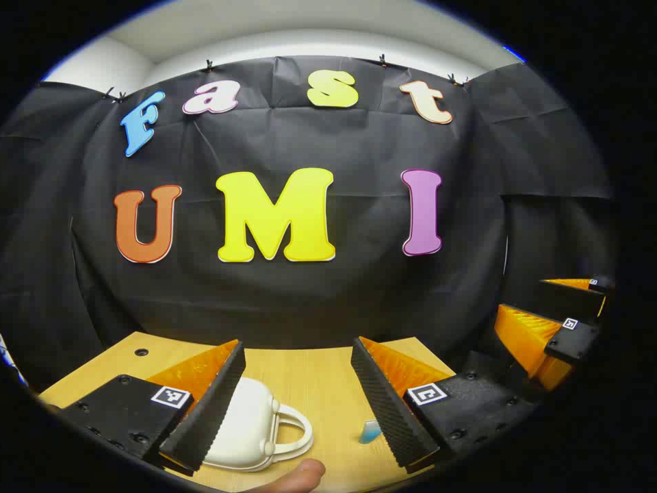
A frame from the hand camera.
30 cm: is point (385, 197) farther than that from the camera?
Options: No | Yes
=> Yes
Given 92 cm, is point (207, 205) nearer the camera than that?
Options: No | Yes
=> Yes
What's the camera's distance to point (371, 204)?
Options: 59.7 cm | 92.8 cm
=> 59.7 cm
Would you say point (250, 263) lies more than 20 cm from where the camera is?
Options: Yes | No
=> Yes
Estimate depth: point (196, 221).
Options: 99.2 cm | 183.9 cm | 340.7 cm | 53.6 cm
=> 53.6 cm
